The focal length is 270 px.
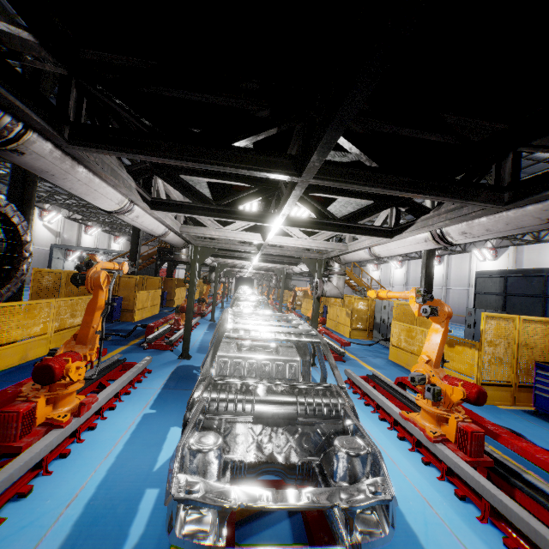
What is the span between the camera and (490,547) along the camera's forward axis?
277 cm

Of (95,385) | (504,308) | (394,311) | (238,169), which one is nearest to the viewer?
(238,169)

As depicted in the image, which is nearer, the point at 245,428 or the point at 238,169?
the point at 238,169

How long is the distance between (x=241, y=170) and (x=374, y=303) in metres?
14.0

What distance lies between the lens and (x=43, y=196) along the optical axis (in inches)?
1097

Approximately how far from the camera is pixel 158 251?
1762 cm

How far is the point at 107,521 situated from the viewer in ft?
8.72

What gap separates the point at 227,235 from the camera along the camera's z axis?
6.33m

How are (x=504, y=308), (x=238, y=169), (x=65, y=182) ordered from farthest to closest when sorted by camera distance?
(x=504, y=308) → (x=65, y=182) → (x=238, y=169)

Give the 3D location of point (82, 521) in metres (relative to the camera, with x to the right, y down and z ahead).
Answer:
(-1.84, 2.37, 2.63)

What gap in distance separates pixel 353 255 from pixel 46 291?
397 inches

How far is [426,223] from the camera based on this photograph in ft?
12.5

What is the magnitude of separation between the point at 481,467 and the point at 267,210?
581 cm

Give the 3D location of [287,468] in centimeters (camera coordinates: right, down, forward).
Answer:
(13, 191, 271)

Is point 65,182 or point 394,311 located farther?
point 394,311

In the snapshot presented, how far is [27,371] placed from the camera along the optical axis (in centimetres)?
616

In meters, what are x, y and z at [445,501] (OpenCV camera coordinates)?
(2.09, 2.78, 3.36)

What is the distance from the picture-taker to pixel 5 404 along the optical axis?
3607mm

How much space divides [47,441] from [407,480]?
4.50 meters

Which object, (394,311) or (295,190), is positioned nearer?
(295,190)

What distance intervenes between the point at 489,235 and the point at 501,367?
560 centimetres

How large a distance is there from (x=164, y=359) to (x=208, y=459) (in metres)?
6.36

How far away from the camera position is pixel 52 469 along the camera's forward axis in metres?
3.27
